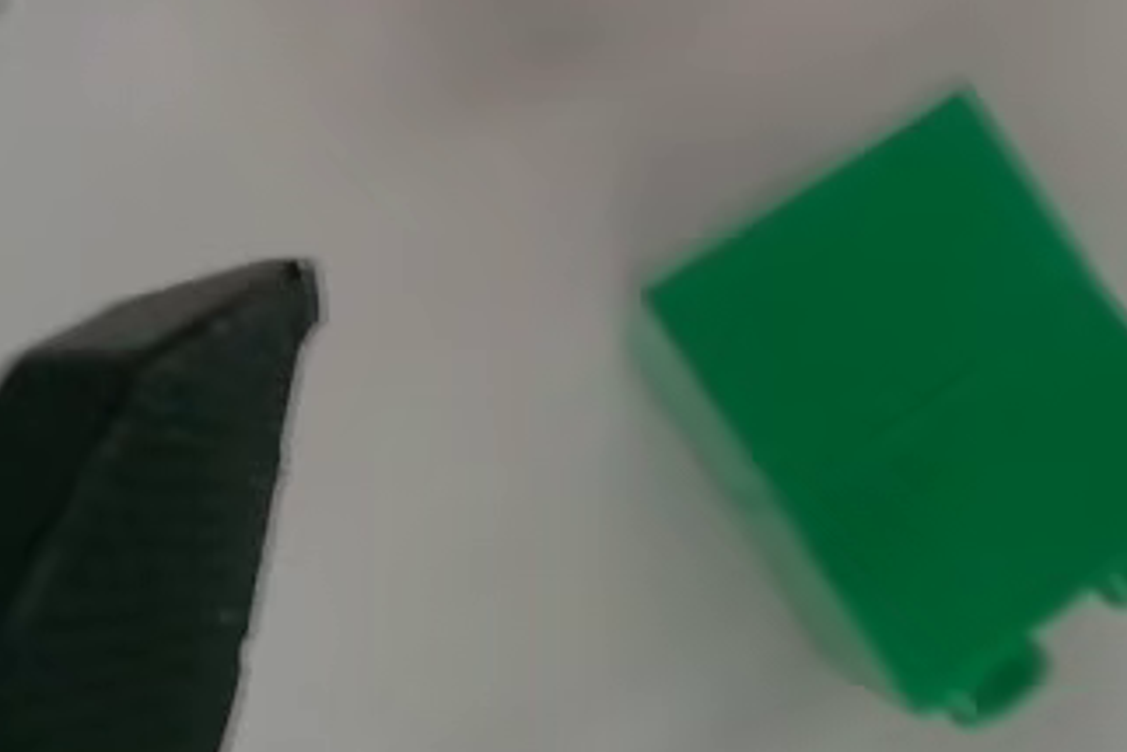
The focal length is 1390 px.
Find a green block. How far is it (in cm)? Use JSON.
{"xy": [936, 403], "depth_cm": 11.3}
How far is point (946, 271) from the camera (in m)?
0.116
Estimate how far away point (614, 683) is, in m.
0.132
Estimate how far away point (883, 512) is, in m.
0.111
